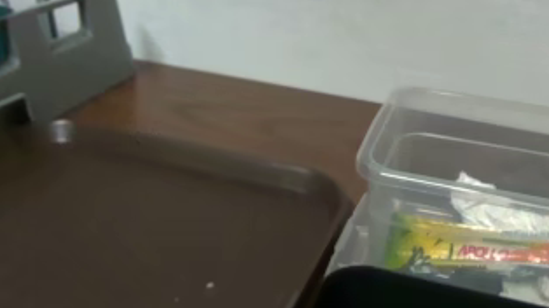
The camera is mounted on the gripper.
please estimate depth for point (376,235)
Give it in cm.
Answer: Approximately 33.7 centimetres
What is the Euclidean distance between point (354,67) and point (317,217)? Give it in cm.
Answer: Approximately 24.2 centimetres
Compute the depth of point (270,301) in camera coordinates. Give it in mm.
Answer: Approximately 347 millimetres
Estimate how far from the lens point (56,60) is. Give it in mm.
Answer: Approximately 564 millimetres
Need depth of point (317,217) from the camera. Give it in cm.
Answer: Approximately 42.4 centimetres
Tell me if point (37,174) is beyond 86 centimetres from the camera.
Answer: No
